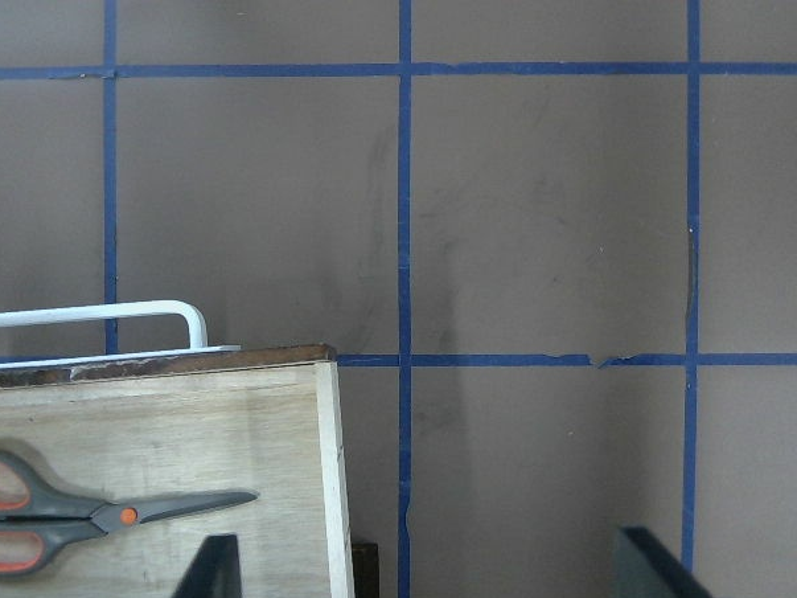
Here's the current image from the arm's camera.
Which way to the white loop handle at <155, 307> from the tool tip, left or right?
Left
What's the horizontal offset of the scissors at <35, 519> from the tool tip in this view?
23.0 centimeters left
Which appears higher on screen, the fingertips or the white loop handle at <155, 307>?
The white loop handle at <155, 307>
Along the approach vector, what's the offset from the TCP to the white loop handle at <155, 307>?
21.2 centimeters
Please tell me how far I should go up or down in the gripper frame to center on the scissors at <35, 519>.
9.1 centimeters down
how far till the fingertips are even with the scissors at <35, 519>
22.2 centimeters
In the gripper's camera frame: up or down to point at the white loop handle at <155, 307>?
Up
